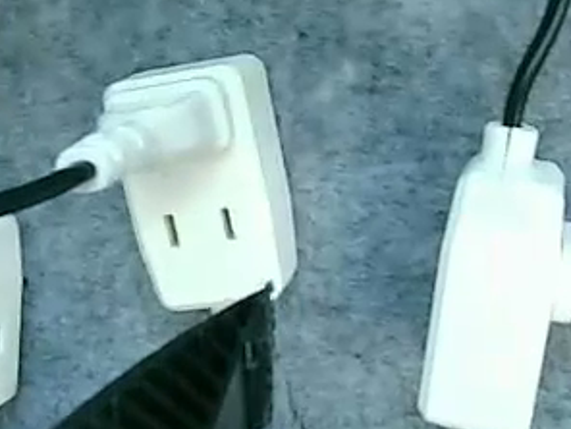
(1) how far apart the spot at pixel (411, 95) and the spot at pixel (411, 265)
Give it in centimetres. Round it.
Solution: 4 centimetres
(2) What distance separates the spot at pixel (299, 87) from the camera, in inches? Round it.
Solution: 7 inches
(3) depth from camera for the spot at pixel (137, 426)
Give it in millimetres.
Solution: 103 millimetres
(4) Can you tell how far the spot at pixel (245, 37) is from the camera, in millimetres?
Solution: 178 millimetres
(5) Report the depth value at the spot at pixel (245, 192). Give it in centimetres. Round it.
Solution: 17 centimetres
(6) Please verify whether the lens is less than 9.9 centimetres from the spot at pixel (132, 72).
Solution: No
